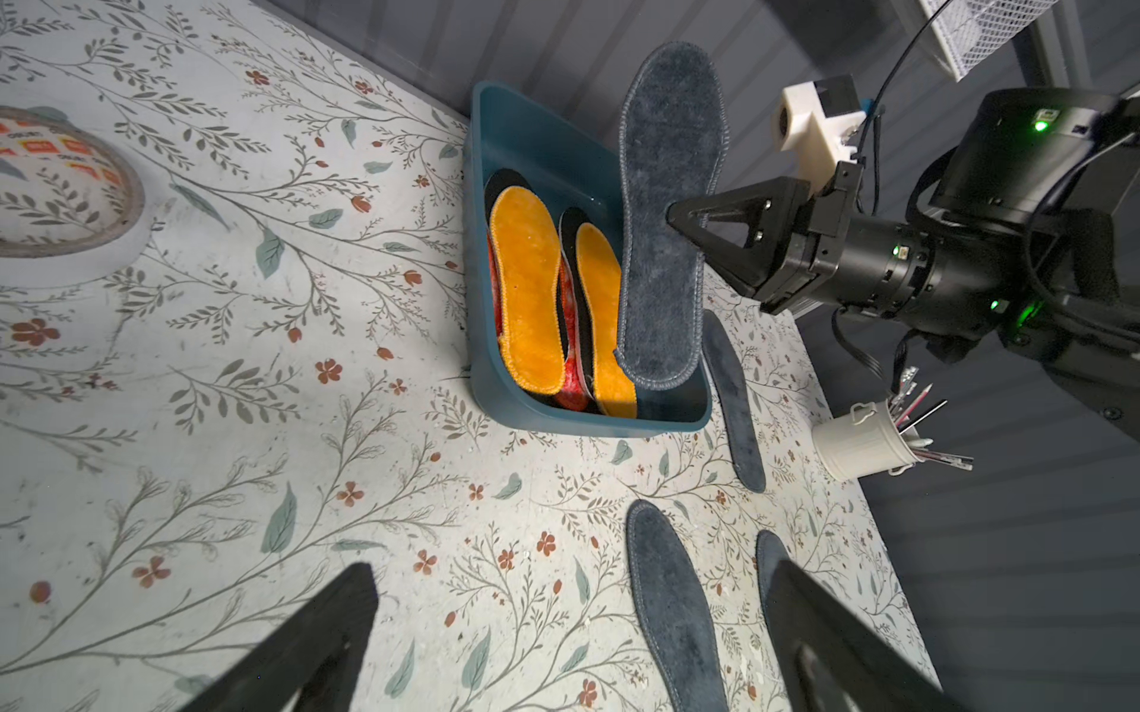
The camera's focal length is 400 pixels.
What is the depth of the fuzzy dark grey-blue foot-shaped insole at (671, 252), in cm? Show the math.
Physical span: about 24.5 cm
Edges: (670, 388), (674, 42)
Span in pixels = sqrt((674 - 670)^2 + (388 - 42)^2) = 346 px
Depth = focal length * physical span / span in pixels = 400 * 24.5 / 346 = 28.3 cm
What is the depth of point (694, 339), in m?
0.281
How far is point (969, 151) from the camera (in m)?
0.216
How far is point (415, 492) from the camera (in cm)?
26.8
